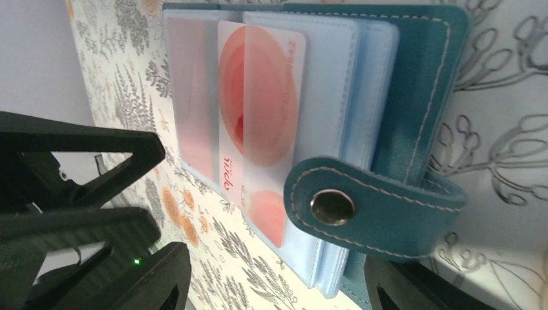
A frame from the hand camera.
camera proximity pixel column 139, row 194 vs pixel column 250, row 30:
Pixel column 250, row 30.
pixel column 214, row 181 range from camera:
16 cm.
pixel column 250, row 30 / pixel column 214, row 181 distance:
9 cm.
range pixel column 132, row 141 to pixel column 492, row 190:
14 cm.
closer: pixel column 158, row 175 or pixel column 326, row 240:
Pixel column 326, row 240.
pixel column 132, row 141 vs pixel column 492, row 190 nearer:
Pixel column 492, row 190.
point-to-point distance pixel column 139, row 194–pixel column 326, row 240:
36 cm.
